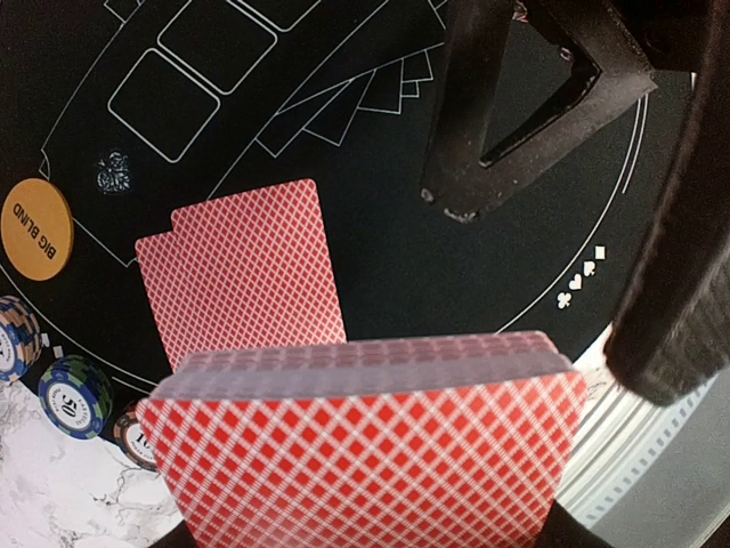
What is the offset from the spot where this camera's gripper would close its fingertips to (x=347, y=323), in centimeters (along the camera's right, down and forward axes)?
(-1.2, -3.5, 7.6)

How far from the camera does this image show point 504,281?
0.175 m

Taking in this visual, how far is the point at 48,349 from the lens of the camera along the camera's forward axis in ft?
0.494

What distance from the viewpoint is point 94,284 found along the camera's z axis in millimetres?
147

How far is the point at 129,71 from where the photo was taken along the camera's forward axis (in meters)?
0.126

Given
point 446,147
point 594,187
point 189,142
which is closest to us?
point 446,147

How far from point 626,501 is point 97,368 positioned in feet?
1.356

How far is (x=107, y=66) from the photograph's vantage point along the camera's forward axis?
4.83 inches

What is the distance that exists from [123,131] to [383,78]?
0.371 ft

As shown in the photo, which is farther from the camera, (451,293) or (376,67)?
(451,293)

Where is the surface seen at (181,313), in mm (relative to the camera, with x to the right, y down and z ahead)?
(-84, 14, 157)

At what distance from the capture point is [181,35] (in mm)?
125

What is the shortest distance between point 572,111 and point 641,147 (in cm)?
13.5

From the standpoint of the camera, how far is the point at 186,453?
0.148 ft

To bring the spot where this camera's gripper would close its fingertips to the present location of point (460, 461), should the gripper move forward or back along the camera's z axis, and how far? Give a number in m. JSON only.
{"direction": "back", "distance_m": 0.044}

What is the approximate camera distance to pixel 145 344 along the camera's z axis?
158 mm

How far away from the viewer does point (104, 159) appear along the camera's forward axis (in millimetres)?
134

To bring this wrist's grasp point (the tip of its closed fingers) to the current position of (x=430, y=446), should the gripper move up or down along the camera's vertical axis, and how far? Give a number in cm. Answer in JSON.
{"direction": "up", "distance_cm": 3.1}

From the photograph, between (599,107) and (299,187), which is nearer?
(599,107)

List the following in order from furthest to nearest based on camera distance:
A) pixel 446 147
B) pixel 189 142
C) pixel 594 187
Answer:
pixel 594 187, pixel 189 142, pixel 446 147

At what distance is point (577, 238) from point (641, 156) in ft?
0.210

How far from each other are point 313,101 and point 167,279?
9.7cm

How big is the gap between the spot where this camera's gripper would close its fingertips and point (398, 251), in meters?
0.097

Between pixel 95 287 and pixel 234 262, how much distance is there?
0.072 metres

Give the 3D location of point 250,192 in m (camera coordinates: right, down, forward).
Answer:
(-0.049, -0.036, 0.148)

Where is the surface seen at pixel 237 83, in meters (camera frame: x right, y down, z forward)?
(-0.054, -0.080, 0.136)
